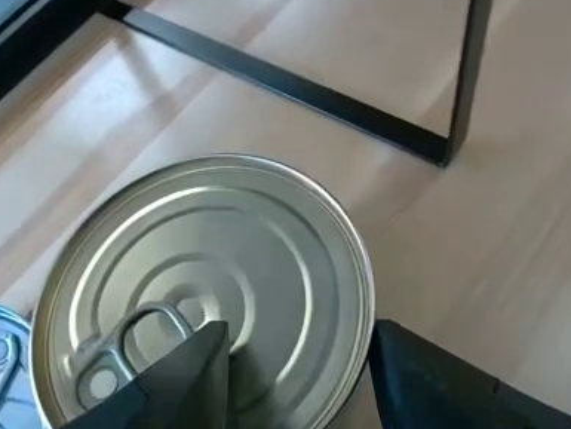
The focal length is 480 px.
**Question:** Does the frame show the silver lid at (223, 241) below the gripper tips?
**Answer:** Nope.

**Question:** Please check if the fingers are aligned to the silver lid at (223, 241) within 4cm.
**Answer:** Yep.

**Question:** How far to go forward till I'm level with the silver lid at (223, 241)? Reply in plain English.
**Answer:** The fingertips would draw even with the silver lid at (223, 241) after a forward move of 0.022m.

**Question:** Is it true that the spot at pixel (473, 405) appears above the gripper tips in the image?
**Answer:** Nope.

